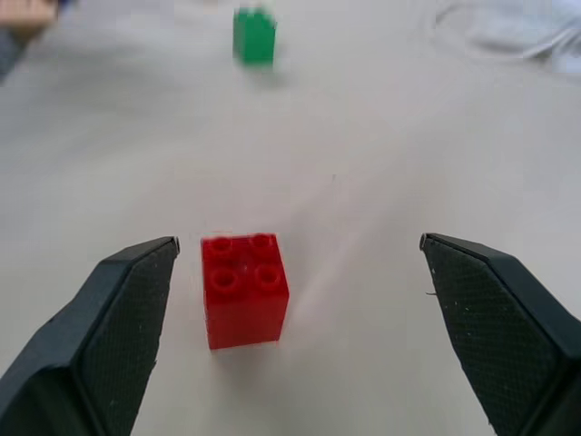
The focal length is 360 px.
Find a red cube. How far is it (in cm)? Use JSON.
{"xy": [242, 287], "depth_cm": 13.5}
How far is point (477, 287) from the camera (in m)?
0.077
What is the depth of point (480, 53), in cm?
43.1
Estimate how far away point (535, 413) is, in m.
0.061
